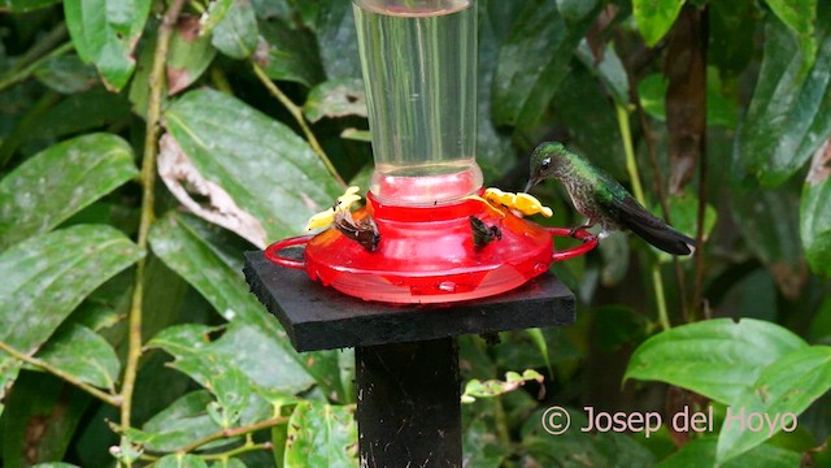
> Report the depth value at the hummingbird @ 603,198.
around 125 centimeters
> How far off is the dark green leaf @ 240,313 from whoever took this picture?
around 153 centimeters
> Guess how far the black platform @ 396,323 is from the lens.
around 114 centimeters
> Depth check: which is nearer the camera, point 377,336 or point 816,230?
point 377,336
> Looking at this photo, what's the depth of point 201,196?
around 159 centimeters
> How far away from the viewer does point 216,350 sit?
around 152 centimeters
